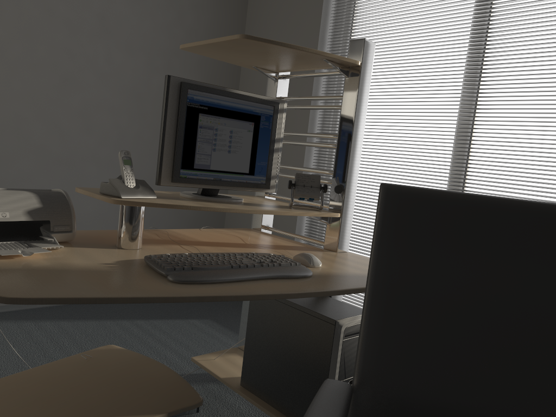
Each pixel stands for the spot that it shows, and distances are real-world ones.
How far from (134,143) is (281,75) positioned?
146 cm

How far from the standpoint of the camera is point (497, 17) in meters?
2.50

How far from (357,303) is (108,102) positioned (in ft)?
6.65

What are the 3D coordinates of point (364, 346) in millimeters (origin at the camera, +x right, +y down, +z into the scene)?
(145, 232, 810)

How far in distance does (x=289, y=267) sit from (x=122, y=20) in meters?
2.37

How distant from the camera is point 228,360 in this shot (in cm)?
219

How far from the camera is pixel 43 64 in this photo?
2803 millimetres

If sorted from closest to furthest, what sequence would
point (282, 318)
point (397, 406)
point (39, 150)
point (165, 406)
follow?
point (397, 406), point (165, 406), point (282, 318), point (39, 150)

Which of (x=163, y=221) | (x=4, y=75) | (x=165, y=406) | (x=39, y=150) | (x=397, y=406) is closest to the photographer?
(x=397, y=406)

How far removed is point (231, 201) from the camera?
1787 millimetres

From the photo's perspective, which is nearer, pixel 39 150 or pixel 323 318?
pixel 323 318

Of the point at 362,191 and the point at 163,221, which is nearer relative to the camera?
the point at 362,191

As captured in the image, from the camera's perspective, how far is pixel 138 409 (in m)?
1.44

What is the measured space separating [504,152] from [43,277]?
2.22m

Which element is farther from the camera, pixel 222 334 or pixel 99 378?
pixel 222 334

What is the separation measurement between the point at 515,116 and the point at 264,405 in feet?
5.77

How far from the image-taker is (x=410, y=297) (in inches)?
32.2

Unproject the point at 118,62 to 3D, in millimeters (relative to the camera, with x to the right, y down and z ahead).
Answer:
(-1029, -938, 3098)

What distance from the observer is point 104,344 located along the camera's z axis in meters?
2.54

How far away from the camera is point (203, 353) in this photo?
258 cm

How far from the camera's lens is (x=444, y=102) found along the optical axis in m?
2.71

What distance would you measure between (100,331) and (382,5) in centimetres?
253

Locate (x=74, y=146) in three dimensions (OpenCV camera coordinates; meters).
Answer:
(-1.27, -0.38, 2.99)
